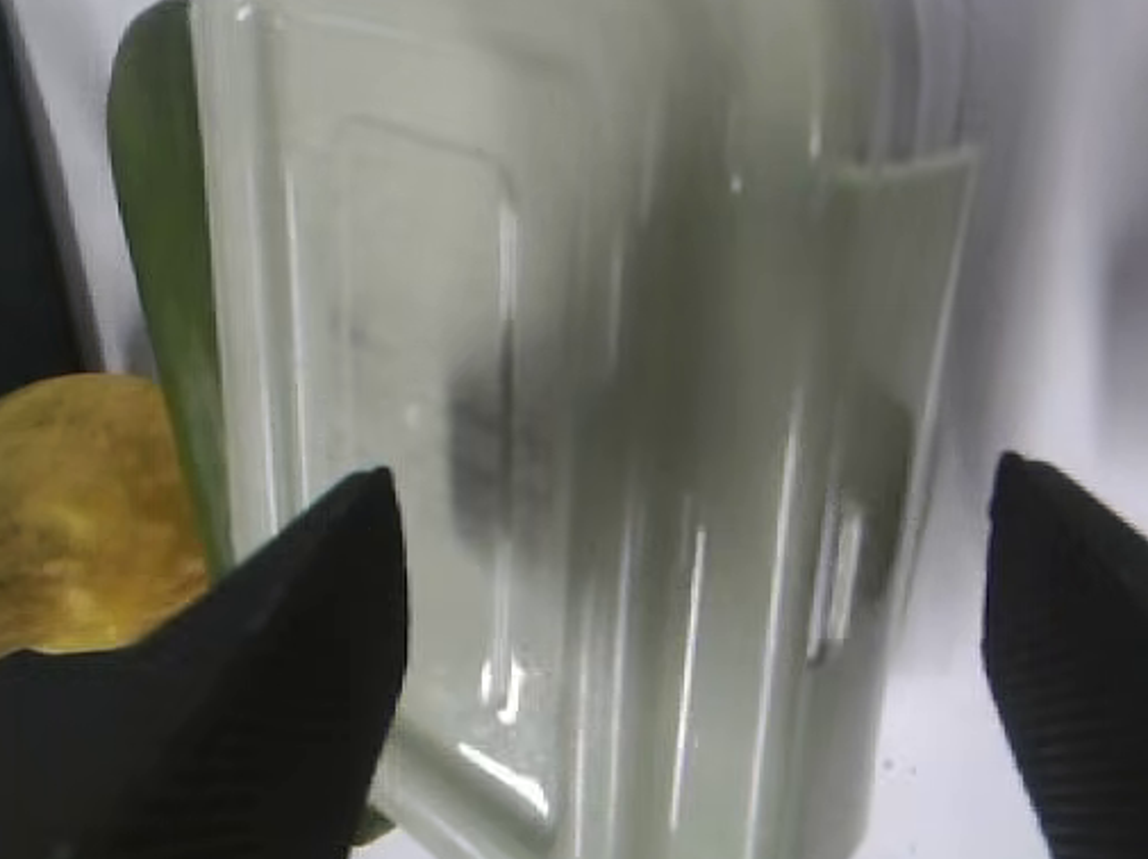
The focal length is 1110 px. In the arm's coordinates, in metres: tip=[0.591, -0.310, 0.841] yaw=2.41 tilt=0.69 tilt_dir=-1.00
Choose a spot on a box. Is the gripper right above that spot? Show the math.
Box: pixel (585, 257)
Where the gripper would land: (692, 540)
Offset right in the image ≈ -0.004 m
Offset up in the image ≈ 0.033 m
Image right, in the arm's axes = (cos(yaw), sin(yaw)) = (cos(2.41), sin(2.41)) = (-0.744, 0.668)
Image up, in the arm's axes = (-sin(yaw), cos(yaw)) = (-0.668, -0.744)
Move = offset right × image right + offset up × image up = -0.004 × (-0.744, 0.668) + 0.033 × (-0.668, -0.744) = (-0.019, -0.027) m
New position = tip + move = (0.591, -0.310) + (-0.019, -0.027) = (0.572, -0.337) m
Length of the move = √((-0.019)² + (-0.027)²) = 0.033 m
Lined up (within 0.02 m)? 0.033 ≥ 0.02, so no
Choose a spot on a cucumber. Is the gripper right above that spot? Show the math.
Cucumber: pixel (157, 235)
Where the gripper would land: (692, 540)
Offset right in the image ≈ -0.136 m
Offset up in the image ≈ 0.015 m
Image right, in the arm's axes = (cos(yaw), sin(yaw)) = (cos(2.41), sin(2.41)) = (-0.744, 0.668)
Image up, in the arm's axes = (-sin(yaw), cos(yaw)) = (-0.668, -0.744)
Move = offset right × image right + offset up × image up = -0.136 × (-0.744, 0.668) + 0.015 × (-0.668, -0.744) = (0.091, -0.102) m
New position = tip + move = (0.591, -0.310) + (0.091, -0.102) = (0.682, -0.412) m
Length of the move = √(0.091² + (-0.102)²) = 0.137 m
Lined up (within 0.02 m)? 0.137 ≥ 0.02, so no
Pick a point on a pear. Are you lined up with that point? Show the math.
Pear: pixel (62, 507)
Where the gripper would land: (692, 540)
Offset right in the image ≈ -0.179 m
Offset up in the image ≈ -0.051 m (measured parallel to the ground, though from here the point appears above the landing spot)
Image right, in the arm's axes = (cos(yaw), sin(yaw)) = (cos(2.41), sin(2.41)) = (-0.744, 0.668)
Image up, in the arm's axes = (-sin(yaw), cos(yaw)) = (-0.668, -0.744)
Move = offset right × image right + offset up × image up = -0.179 × (-0.744, 0.668) + (-0.051) × (-0.668, -0.744) = (0.167, -0.082) m
New position = tip + move = (0.591, -0.310) + (0.167, -0.082) = (0.758, -0.392) m
Length of the move = √(0.167² + (-0.082)²) = 0.186 m
Lined up (within 0.02 m)? 0.186 ≥ 0.02, so no
